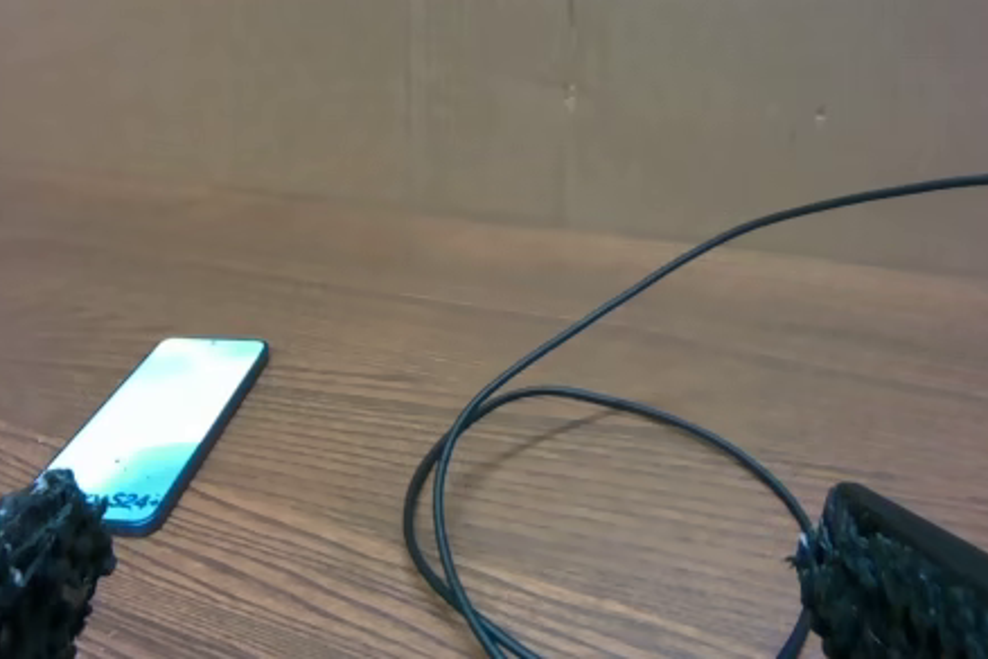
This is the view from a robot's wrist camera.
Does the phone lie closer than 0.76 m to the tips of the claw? Yes
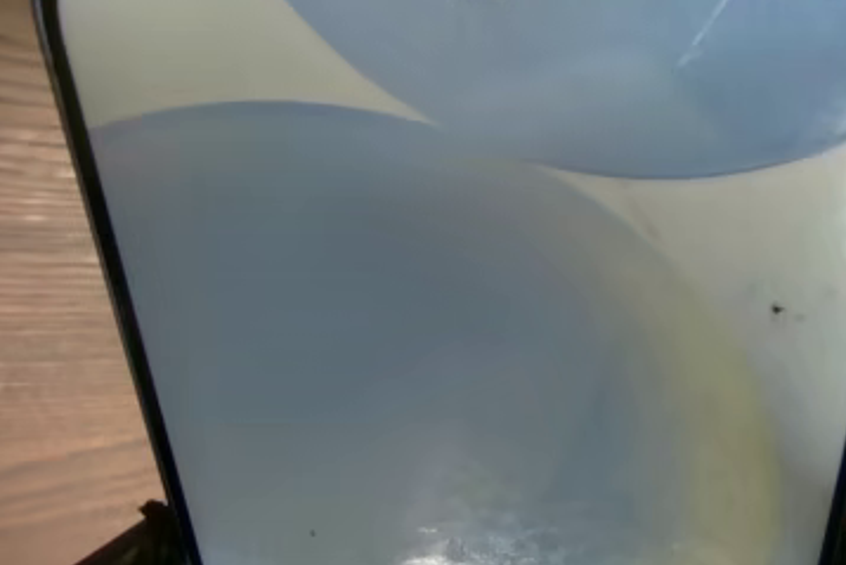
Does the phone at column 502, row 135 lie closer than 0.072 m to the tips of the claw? Yes
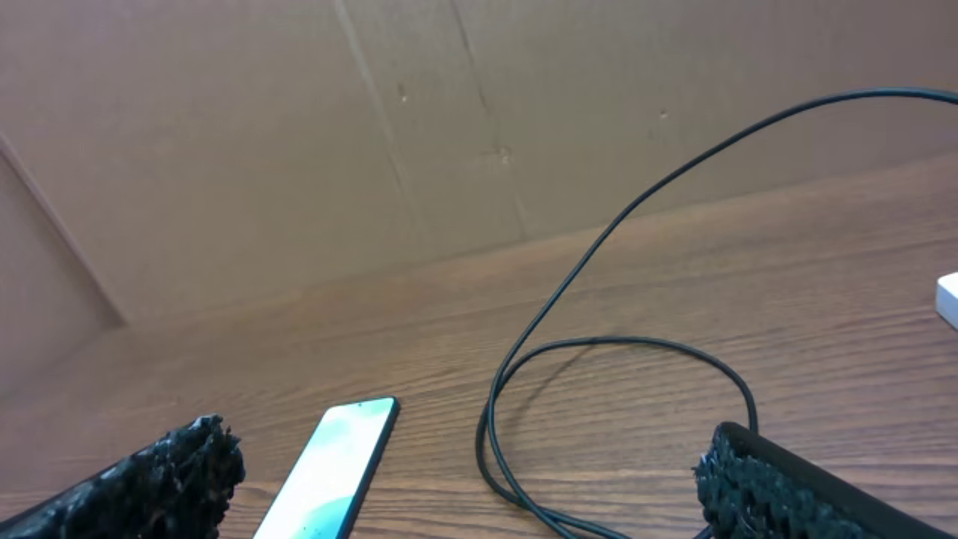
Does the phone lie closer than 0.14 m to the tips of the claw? No
